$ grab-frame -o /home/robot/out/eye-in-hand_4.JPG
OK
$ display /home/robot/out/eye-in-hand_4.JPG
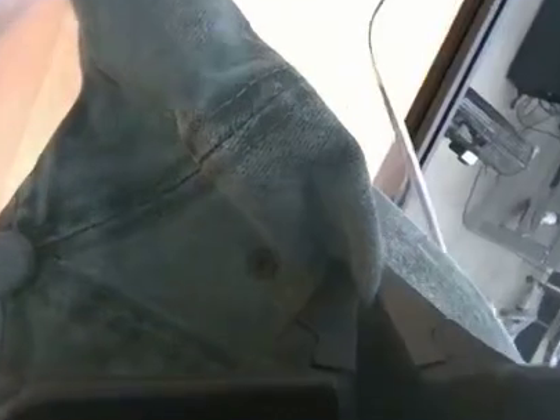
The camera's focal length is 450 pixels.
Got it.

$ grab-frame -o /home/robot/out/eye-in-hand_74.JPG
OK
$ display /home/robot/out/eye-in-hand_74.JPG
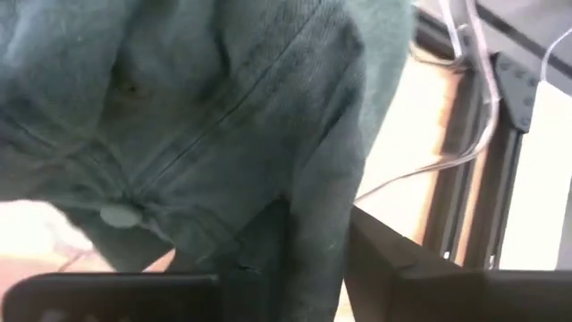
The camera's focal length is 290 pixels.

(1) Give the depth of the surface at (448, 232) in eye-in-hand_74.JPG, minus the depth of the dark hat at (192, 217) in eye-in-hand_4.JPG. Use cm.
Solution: 13.6
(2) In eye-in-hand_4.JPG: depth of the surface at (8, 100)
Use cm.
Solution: 14.3
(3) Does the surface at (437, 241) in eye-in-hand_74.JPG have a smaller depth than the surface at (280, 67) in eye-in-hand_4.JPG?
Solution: Nope.
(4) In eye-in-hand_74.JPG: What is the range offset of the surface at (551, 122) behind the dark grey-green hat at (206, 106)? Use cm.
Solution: 20.4
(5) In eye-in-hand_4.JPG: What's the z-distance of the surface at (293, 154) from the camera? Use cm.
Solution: 10.5
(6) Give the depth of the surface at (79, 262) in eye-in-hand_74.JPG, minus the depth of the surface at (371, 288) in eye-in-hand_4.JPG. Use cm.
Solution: 8.9
